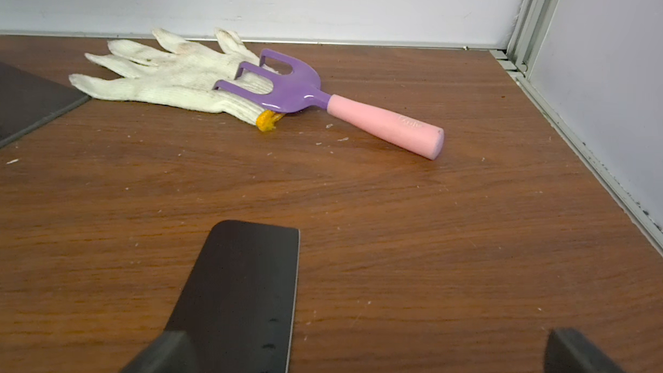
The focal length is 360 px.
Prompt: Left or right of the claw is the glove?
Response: Left

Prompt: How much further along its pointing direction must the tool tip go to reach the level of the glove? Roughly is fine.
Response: Approximately 277 millimeters

